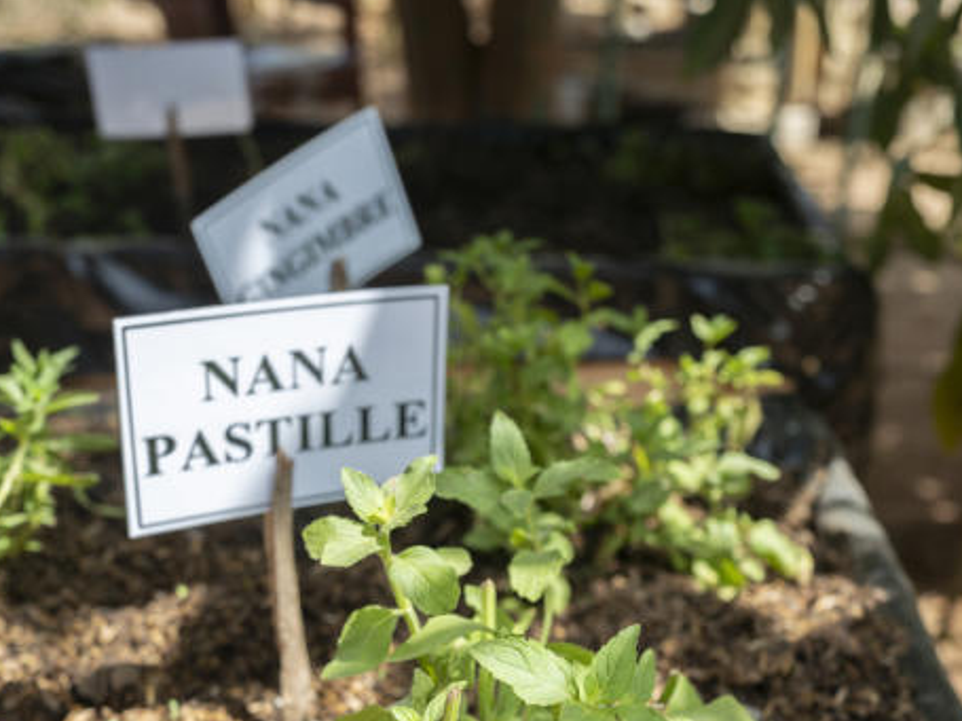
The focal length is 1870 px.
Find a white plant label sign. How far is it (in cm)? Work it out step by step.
Location: (275, 398)
Endpoints: (123, 445), (440, 352)
Apparent span = sqrt((440 - 123)^2 + (445 - 352)^2) = 330 px
Real span: about 13.9 cm
Depth = focal length * real span / apparent span = 1870 * 13.9 / 330 = 78.8 cm
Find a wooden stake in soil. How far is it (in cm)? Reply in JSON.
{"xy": [292, 629], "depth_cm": 79.6}
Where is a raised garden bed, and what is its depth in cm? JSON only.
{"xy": [123, 227], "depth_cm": 141.3}
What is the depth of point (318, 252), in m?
0.855
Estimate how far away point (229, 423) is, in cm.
78.2
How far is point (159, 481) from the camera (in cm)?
77.9
